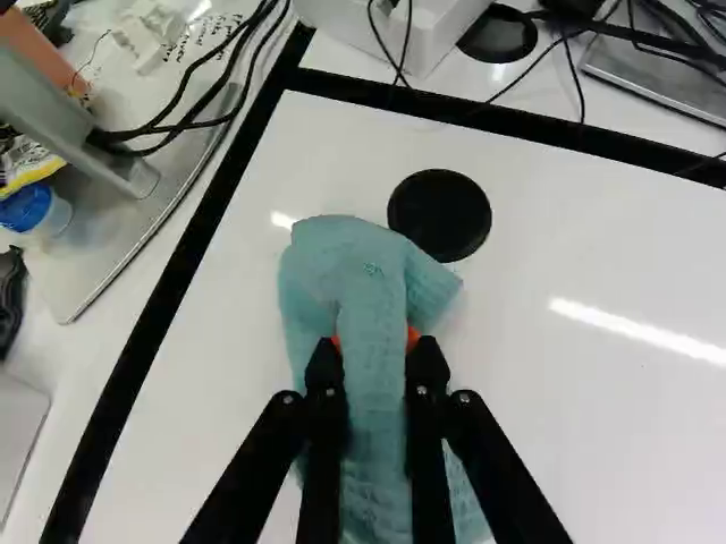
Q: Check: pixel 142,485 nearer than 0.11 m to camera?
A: nope
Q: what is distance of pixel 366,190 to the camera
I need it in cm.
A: I'd estimate 24.3 cm.
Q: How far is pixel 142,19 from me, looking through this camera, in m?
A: Estimated at 0.370 m.
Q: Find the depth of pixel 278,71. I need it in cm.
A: The camera is 34.1 cm from pixel 278,71.
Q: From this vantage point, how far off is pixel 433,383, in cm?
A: Approximately 13.0 cm.
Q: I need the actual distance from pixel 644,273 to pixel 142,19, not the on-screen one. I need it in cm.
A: Roughly 68.6 cm.
